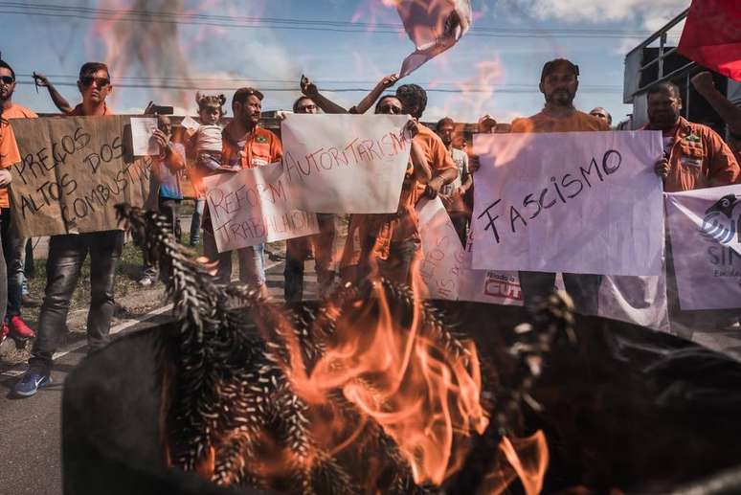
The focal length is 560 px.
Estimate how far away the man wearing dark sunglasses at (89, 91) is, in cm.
357.6
